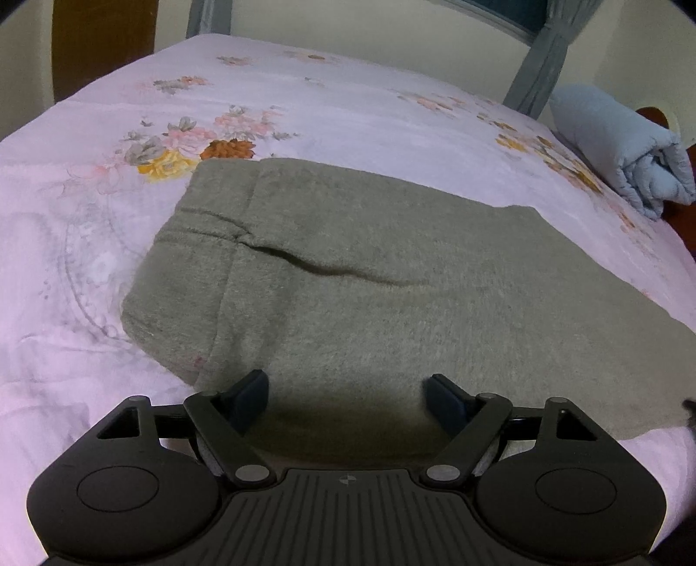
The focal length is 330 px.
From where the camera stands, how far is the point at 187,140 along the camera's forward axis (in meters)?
0.31

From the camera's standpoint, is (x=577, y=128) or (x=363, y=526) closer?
(x=363, y=526)

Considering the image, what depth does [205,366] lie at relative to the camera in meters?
0.14

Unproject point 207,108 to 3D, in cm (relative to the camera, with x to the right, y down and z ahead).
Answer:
(-19.5, -27.7, 37.4)

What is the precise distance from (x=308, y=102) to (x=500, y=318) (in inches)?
17.16

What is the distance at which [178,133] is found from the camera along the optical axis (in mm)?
315

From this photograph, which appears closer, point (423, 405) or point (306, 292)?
point (423, 405)

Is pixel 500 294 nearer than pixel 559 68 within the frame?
Yes

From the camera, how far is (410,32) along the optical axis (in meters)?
1.15

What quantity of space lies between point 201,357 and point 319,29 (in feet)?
5.43

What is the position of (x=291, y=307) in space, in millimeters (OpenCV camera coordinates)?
(-28, 2, 170)

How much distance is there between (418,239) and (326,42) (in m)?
1.54

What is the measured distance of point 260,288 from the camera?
0.17m

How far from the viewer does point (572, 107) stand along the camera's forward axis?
838 millimetres

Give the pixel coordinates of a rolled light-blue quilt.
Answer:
[618, 144]

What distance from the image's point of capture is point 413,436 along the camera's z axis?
0.455 ft

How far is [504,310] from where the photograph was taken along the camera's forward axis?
0.705ft

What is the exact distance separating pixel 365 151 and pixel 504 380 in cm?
29.6

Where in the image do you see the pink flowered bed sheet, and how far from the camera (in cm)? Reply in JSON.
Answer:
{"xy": [305, 109], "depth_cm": 41.8}
